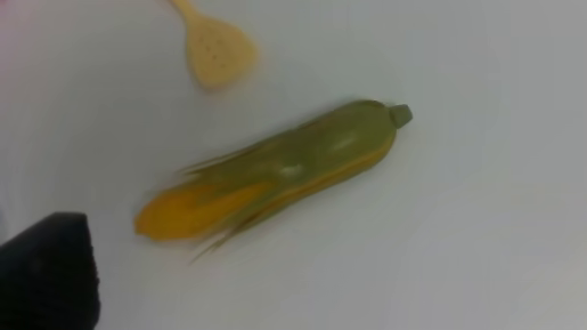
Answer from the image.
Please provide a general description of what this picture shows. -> The picture shows an ear of corn in a partly open green husk lying on a pale surface, with part of a yellowish spoon-like utensil above it and a dark object at the lower left edge.
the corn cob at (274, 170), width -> 5 cm.
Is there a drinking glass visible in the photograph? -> No, there is no drinking glass visible in the photograph.
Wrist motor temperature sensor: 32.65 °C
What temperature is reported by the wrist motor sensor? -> 32.65 °C
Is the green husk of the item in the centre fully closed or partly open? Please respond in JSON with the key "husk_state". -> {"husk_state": "partly open"}
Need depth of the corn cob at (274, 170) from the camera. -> 47 cm.
